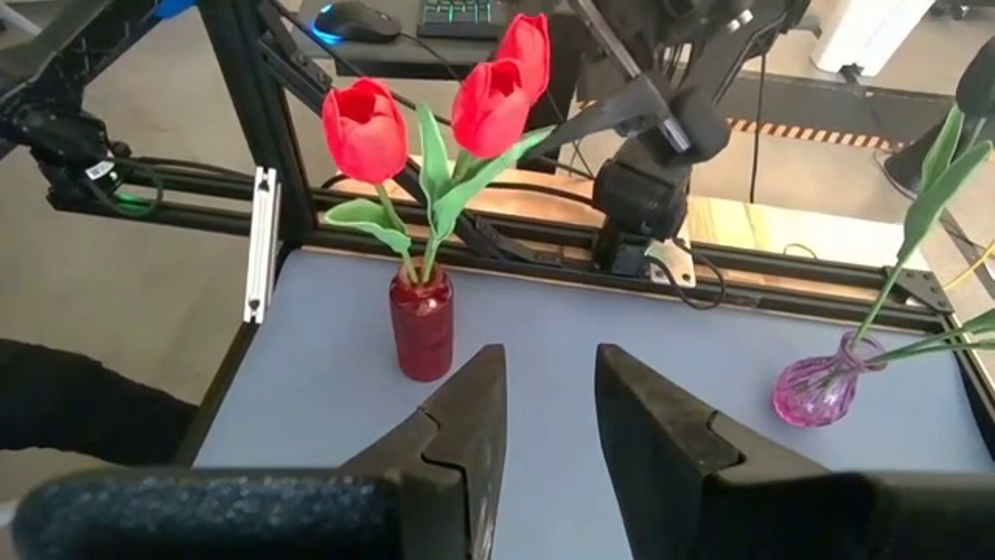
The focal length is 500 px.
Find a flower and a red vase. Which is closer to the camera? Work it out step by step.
Flower: at (492, 103), depth ≈ 22.6 cm
Red vase: at (420, 302), depth ≈ 39.3 cm
Comparison: 22.6 < 39.3
Closer to the camera: flower
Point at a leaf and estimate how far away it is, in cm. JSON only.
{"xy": [361, 215], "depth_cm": 30.8}
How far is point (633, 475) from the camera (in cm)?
8.1
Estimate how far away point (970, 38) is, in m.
3.018
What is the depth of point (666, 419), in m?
0.071
